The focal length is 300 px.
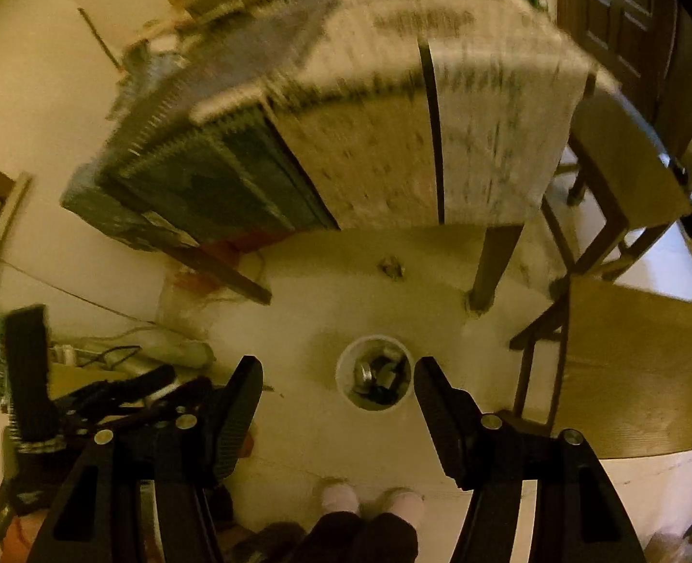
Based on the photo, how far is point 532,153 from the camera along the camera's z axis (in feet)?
0.676

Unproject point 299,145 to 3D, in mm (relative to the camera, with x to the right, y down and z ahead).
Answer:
(-41, -122, 245)

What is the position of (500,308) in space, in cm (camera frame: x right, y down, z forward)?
(43.5, 7.3, 75.5)

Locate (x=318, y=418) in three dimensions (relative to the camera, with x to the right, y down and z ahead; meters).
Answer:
(-0.078, 0.397, 0.795)

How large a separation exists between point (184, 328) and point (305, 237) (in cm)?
58.6

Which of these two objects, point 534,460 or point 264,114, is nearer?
point 534,460

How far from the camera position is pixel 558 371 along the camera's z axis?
313 mm

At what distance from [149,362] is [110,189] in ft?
2.035

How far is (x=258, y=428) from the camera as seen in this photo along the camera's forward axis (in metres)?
0.830

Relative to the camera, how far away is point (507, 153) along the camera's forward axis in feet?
0.704

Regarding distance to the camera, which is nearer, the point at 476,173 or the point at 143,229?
the point at 476,173

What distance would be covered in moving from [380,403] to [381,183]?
1.763 feet

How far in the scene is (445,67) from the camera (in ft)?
0.504

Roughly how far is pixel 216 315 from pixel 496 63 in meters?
1.094

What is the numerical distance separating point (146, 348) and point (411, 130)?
36.58 inches

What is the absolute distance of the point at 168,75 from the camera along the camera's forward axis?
351mm

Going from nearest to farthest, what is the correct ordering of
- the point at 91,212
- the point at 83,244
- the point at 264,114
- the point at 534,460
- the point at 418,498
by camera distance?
the point at 534,460
the point at 264,114
the point at 91,212
the point at 418,498
the point at 83,244

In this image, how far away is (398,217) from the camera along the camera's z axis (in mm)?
344

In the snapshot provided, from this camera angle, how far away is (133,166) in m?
0.269

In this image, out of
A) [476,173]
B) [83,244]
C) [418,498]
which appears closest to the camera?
[476,173]

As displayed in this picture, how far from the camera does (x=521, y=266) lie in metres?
0.775

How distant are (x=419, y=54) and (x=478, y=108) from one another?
0.196 ft

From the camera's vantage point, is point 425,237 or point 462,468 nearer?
point 462,468
